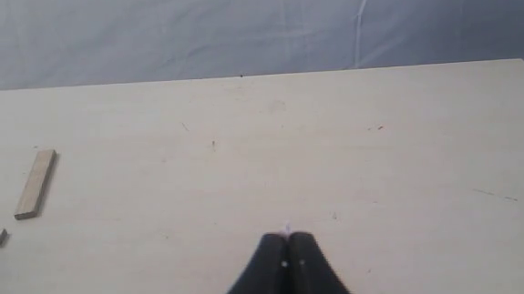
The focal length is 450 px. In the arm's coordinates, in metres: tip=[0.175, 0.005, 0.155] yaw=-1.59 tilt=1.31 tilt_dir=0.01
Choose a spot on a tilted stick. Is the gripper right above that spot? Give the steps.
Tilted stick: at (35, 183)
Where the gripper would land: below the image
Gap right in the image ~ -0.280 m
Gap up in the image ~ 0.290 m
Image right, in the arm's axes = (cos(yaw), sin(yaw)) = (cos(-1.59), sin(-1.59)) = (-0.019, -1.000)
Image up, in the arm's axes = (-sin(yaw), cos(yaw)) = (1.000, -0.019)
Move = gap right * image right + gap up * image up = -0.280 * (-0.019, -1.000) + 0.290 * (1.000, -0.019) = (0.295, 0.274) m
Goal = tip + move = (0.175, 0.005) + (0.295, 0.274) = (0.470, 0.279) m
Distance to move = sqrt(0.295**2 + 0.274**2) = 0.403 m
Lined up (within 0.02 m)? 0.403 >= 0.02, so no
